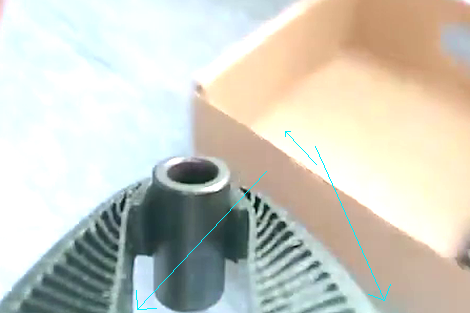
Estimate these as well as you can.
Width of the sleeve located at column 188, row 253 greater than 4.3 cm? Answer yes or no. no
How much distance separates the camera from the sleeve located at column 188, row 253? I'd say 10.7 cm.
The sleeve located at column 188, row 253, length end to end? I'd put the sleeve located at column 188, row 253 at 3.5 cm.
